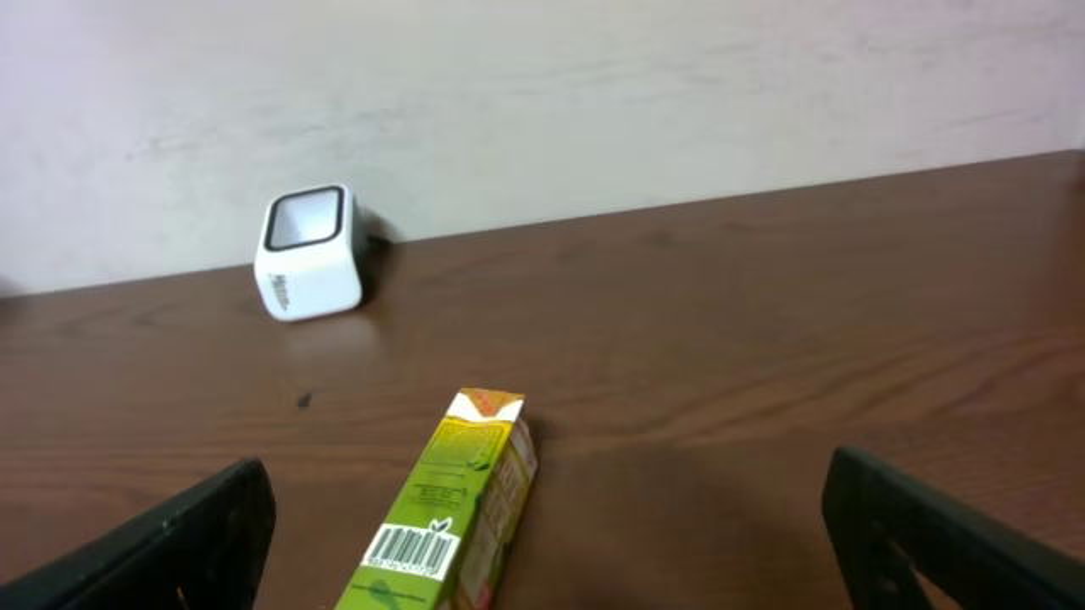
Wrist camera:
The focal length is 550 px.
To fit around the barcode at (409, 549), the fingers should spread 2 centimeters.
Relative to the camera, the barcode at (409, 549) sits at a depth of 22 centimeters.
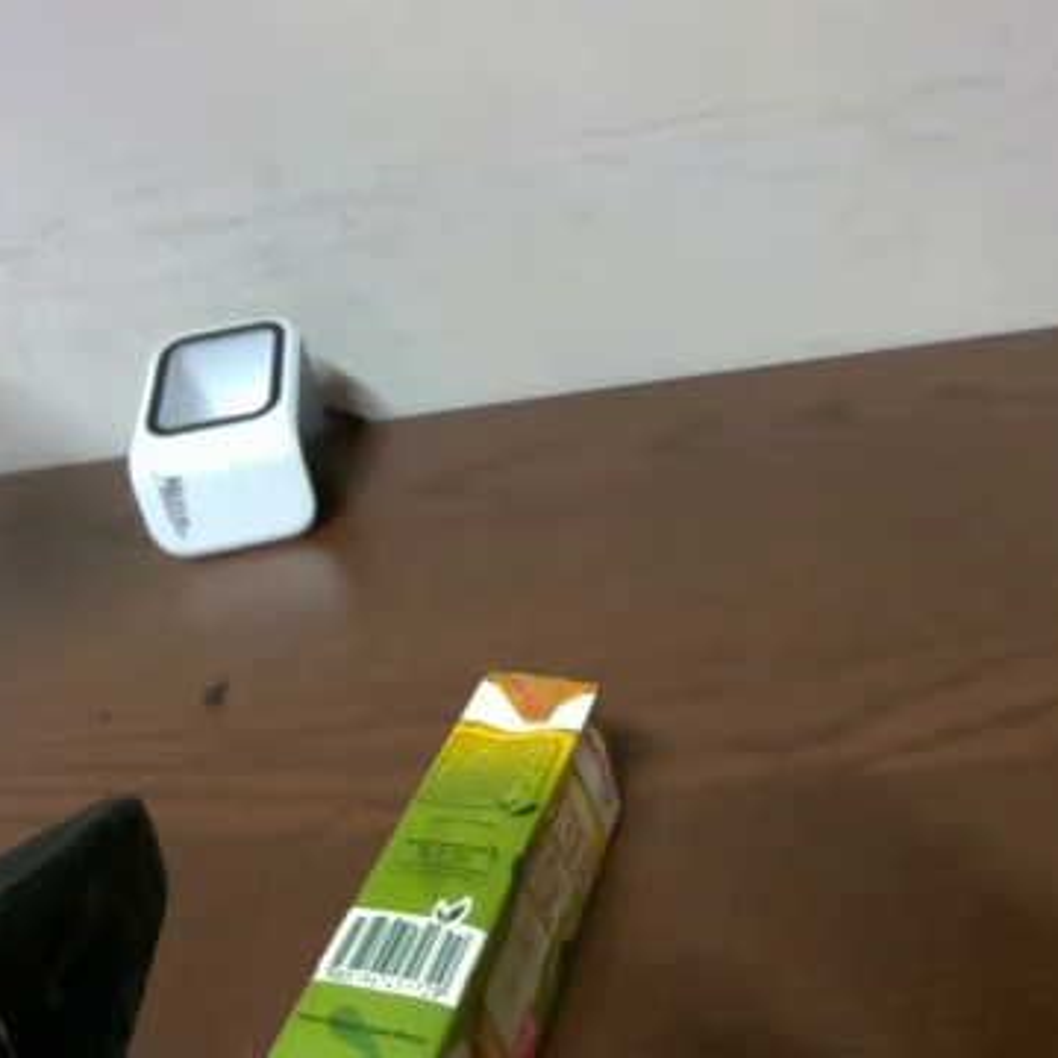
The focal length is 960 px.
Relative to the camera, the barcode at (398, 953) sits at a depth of 22 centimeters.
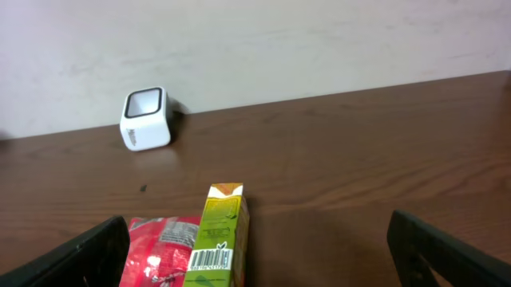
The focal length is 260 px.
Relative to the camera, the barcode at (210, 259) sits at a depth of 21 centimeters.
